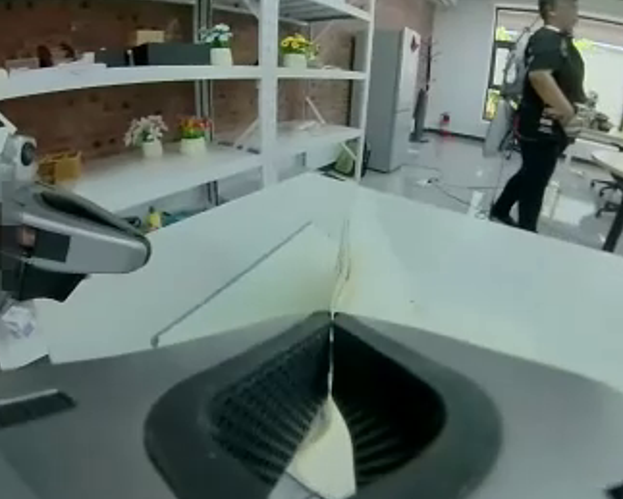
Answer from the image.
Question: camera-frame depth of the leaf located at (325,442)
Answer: around 21.0 cm

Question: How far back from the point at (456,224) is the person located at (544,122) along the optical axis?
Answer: around 72.5 cm

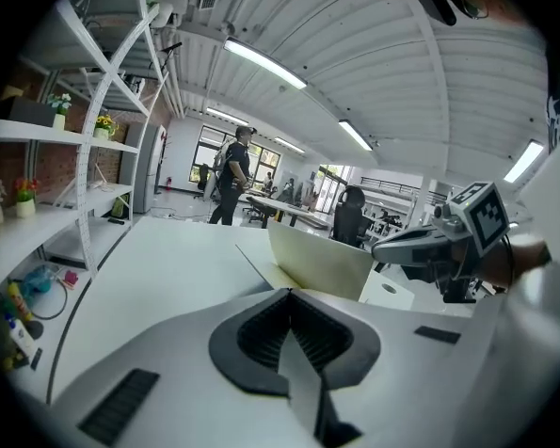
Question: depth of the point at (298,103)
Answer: around 243.4 cm

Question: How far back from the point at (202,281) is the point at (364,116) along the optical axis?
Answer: around 184.5 cm

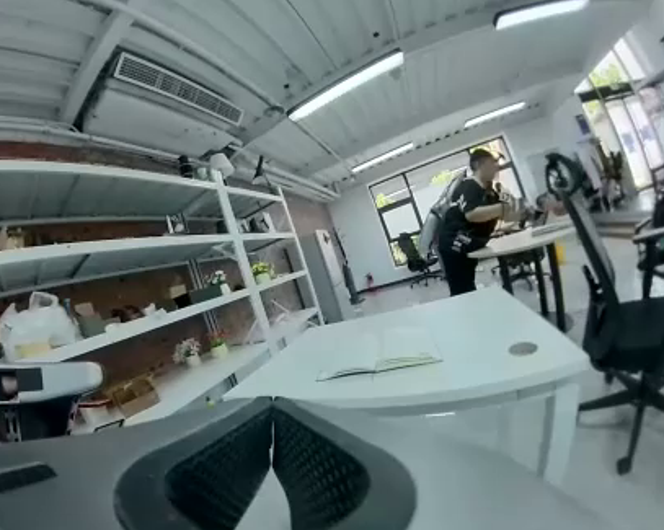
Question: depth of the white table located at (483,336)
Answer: around 54.1 cm

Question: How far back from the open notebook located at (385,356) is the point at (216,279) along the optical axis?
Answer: around 95.5 cm

